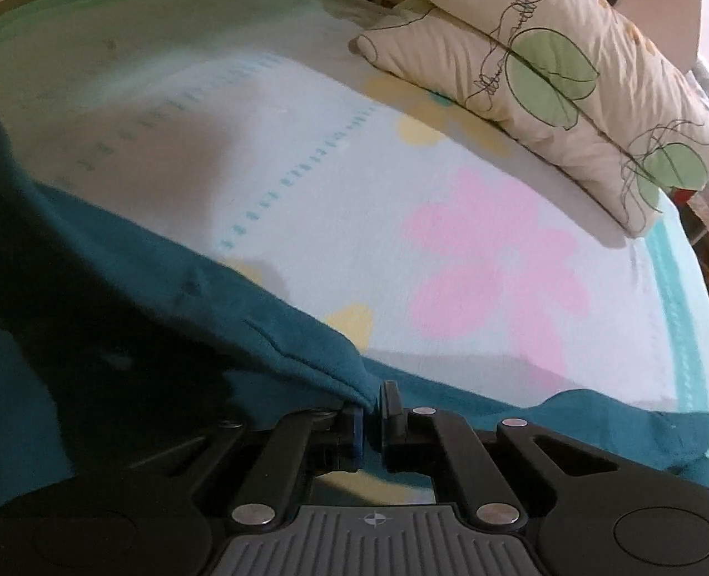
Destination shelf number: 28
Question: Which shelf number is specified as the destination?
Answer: Shelf number 28

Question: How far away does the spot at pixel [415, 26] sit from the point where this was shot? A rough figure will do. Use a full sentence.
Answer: The camera is separated from the spot at pixel [415, 26] by 52 centimeters.

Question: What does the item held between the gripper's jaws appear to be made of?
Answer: Soft woven or knitted fabric

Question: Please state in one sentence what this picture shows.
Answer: The picture shows a black gripper holding a fold of teal cloth above a pale, flower-patterned sheet.

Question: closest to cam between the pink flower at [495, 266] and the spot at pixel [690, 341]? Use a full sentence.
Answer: In this photo, of the pink flower at [495, 266] and the spot at pixel [690, 341], the one closer to the camera is the pink flower at [495, 266].

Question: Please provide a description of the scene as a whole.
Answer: A pale sheet decorated with pink and yellow flower shapes and dashed lines covers a broad, flat surface. A teal cloth lies across the lower part of the view, with a fold of it held between the jaws of a black gripper. Cream cushions or pillows with green round shapes and dark scribbled lines rest at the upper right.

